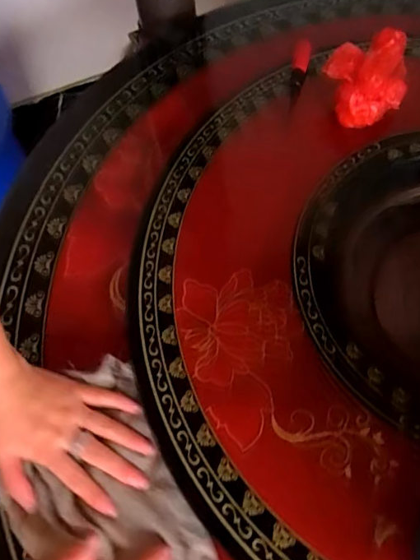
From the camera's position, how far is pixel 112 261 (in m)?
0.614

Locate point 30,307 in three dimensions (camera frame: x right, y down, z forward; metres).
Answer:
(-0.206, 0.032, 0.570)

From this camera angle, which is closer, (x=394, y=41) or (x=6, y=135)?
(x=394, y=41)

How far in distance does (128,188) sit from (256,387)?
31.6cm

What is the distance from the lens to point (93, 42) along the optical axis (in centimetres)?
108.0

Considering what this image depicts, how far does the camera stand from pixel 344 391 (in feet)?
1.555

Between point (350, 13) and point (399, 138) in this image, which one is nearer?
point (399, 138)

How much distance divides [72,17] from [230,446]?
1.003 meters

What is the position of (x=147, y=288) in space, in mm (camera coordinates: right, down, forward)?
(-68, 9, 538)

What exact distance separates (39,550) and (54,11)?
3.488 ft

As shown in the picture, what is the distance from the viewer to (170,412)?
480 millimetres

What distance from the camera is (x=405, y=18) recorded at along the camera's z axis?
2.413ft

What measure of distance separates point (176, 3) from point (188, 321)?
1.761 feet

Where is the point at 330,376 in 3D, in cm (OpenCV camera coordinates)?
(12.2, 9.8, 48.2)

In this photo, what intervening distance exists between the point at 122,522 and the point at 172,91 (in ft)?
1.809

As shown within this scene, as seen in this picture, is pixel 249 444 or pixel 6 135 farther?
pixel 6 135

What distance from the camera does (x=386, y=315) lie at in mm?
602

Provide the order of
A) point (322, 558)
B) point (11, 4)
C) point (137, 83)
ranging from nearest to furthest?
1. point (322, 558)
2. point (137, 83)
3. point (11, 4)

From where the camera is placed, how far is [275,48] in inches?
28.05

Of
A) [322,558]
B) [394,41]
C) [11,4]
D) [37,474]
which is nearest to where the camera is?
[322,558]

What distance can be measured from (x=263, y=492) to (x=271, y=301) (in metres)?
0.188

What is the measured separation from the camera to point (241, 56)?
719 millimetres

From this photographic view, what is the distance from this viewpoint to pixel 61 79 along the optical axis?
46.00 inches
